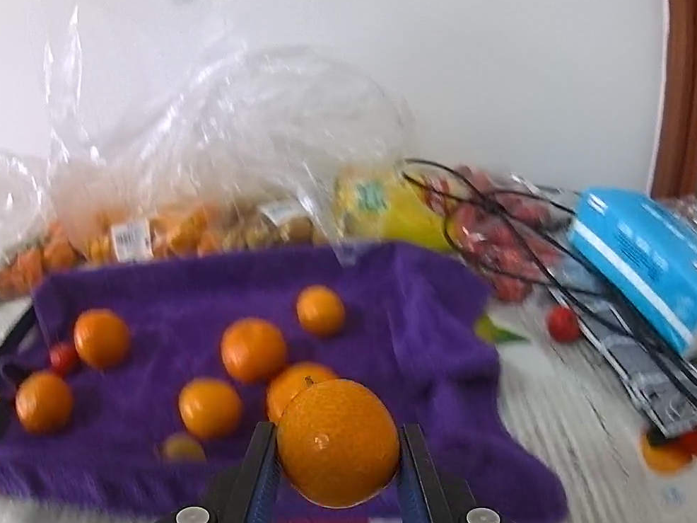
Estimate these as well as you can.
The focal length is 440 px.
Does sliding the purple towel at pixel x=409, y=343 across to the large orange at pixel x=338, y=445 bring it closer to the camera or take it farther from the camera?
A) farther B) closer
B) closer
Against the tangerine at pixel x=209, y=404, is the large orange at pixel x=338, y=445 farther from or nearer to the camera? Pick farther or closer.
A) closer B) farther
A) closer
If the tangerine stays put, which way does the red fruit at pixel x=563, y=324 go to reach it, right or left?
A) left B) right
A) left
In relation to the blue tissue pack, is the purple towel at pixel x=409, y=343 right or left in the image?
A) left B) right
A) left
